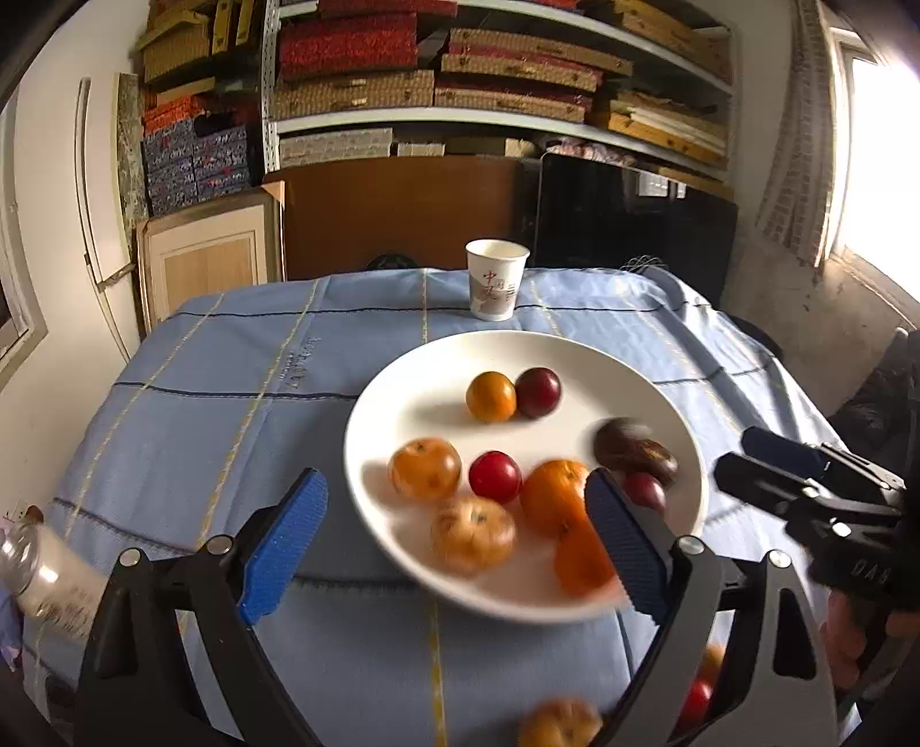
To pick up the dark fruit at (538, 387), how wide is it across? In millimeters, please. 36
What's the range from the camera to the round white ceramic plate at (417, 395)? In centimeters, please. 27.9
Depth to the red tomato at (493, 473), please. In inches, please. 7.7
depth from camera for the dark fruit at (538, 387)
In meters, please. 0.264
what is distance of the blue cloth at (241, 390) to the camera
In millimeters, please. 298
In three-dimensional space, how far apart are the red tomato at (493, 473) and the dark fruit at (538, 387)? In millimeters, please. 93
